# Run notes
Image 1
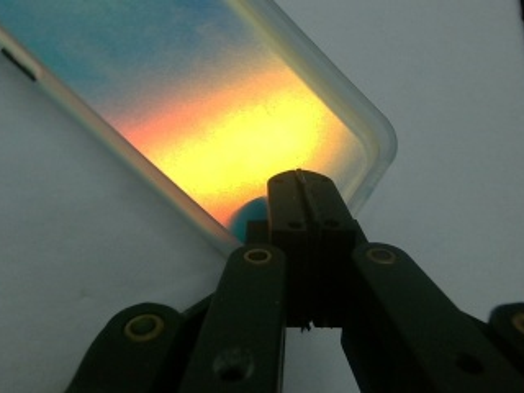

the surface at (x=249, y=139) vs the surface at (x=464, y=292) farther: The surface at (x=464, y=292)
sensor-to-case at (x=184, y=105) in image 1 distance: 10 cm
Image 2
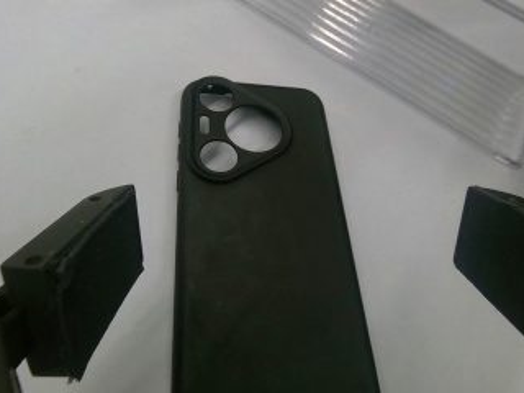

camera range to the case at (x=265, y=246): 15 cm
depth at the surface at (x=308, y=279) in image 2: 15 cm
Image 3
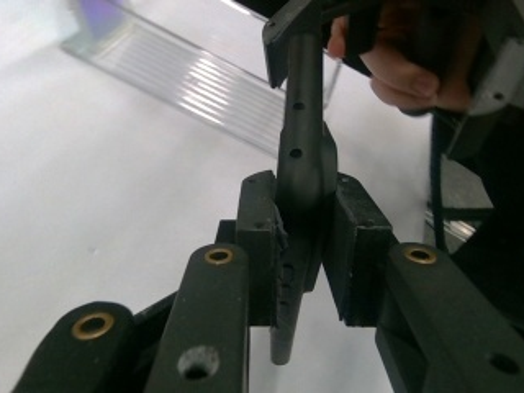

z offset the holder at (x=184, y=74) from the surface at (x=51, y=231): 13 cm
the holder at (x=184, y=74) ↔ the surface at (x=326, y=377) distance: 31 cm
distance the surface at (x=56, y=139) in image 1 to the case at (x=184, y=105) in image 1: 4 cm
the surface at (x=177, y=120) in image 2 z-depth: 19 cm
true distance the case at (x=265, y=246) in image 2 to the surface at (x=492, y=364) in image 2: 11 cm
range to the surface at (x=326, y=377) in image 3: 25 cm
